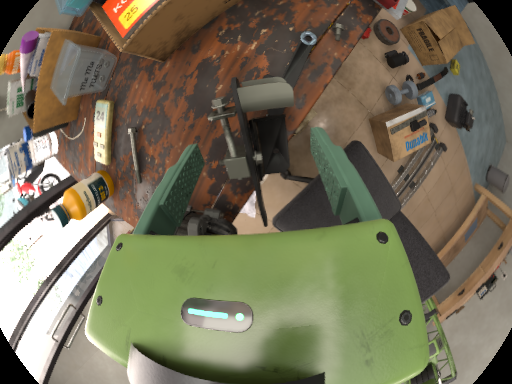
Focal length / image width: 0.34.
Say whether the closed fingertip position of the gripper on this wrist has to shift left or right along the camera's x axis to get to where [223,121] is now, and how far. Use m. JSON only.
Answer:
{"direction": "left", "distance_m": 0.030}

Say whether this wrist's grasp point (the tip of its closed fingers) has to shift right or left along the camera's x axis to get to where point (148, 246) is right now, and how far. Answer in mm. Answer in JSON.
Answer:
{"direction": "left", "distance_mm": 37}

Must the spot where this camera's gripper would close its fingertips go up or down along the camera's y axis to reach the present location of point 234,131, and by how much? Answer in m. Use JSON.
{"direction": "up", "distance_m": 0.048}

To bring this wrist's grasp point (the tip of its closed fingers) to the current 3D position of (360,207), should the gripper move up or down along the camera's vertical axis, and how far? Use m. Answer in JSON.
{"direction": "down", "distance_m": 0.046}

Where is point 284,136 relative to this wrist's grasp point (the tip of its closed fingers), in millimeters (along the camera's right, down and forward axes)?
(42, -39, 95)

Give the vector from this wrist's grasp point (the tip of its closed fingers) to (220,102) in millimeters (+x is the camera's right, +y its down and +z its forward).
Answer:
(-31, -42, 2)

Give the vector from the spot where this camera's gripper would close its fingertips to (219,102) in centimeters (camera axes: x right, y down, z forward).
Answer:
(-3.1, -4.2, 0.2)

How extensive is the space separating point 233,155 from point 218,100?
6.3cm

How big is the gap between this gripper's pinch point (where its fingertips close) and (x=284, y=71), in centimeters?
14.2

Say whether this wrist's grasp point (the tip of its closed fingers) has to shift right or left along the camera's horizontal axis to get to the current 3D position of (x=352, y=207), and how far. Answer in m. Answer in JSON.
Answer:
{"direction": "right", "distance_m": 0.045}

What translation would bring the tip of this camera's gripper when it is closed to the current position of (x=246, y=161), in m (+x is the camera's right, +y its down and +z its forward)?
(-0.009, 0.006, 0.046)

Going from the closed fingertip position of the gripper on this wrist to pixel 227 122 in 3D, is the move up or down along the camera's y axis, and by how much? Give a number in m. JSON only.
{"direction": "up", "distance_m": 0.029}

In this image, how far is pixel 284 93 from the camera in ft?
0.454

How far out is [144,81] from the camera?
20.6 cm

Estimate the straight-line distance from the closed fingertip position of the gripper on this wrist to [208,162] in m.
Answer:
0.146

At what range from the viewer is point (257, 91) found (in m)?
0.138

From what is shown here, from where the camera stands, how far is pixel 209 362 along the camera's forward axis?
0.025 m

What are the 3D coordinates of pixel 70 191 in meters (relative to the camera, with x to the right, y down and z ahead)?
(-0.345, -0.001, 0.193)
